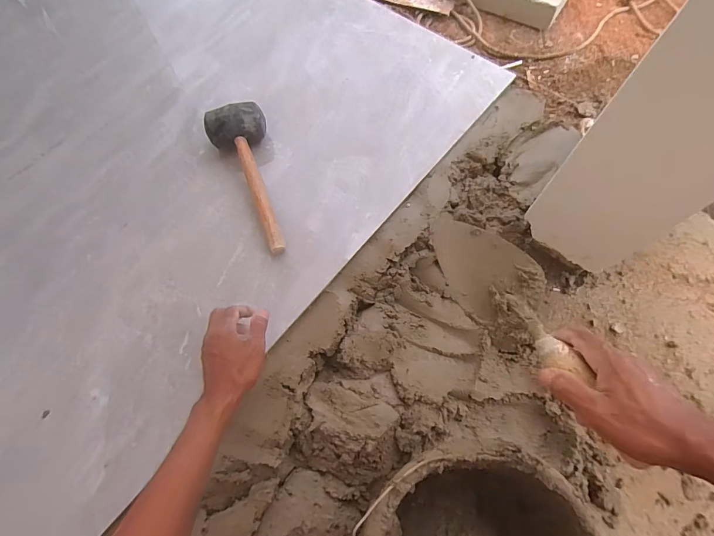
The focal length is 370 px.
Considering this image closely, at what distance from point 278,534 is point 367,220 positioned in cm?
48.5

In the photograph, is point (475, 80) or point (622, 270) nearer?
point (622, 270)

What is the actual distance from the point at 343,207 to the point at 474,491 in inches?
18.54

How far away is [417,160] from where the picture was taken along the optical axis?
27.68 inches

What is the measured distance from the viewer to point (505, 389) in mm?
582

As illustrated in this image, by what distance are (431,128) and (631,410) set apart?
592mm

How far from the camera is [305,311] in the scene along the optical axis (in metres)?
0.604

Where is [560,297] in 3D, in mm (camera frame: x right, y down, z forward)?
(354, 52, 653)

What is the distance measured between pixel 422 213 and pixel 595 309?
0.340 m

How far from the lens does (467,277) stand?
17.01 inches

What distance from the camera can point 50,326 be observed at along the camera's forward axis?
1.980 feet

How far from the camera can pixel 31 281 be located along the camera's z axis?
0.617 metres

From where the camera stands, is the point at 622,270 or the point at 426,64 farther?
the point at 426,64

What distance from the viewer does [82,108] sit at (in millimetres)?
747

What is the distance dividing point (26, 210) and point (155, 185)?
0.738 feet

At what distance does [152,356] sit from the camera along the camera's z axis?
0.574 meters

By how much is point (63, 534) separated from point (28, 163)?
0.621 meters

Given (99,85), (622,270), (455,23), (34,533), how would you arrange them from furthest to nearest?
(455,23) > (99,85) > (622,270) > (34,533)

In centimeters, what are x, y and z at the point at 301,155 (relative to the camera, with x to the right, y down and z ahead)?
(-10.6, -21.3, 71.0)

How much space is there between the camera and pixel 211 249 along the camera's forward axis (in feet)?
2.088

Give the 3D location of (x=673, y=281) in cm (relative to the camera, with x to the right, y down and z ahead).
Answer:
(56.4, 2.5, 66.6)

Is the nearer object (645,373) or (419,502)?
(645,373)

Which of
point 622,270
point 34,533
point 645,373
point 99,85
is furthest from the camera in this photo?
point 99,85
